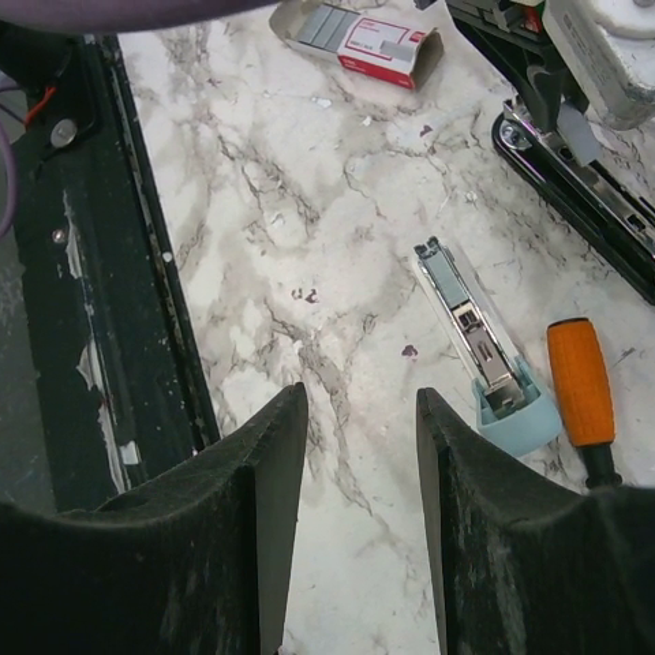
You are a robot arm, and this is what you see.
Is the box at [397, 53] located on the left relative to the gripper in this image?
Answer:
No.
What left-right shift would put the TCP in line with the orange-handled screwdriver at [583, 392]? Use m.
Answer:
Around 0.107 m to the right.
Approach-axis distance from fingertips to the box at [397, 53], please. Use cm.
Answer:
29.5 cm along the approach axis.
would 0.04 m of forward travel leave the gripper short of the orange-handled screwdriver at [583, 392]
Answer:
Yes.
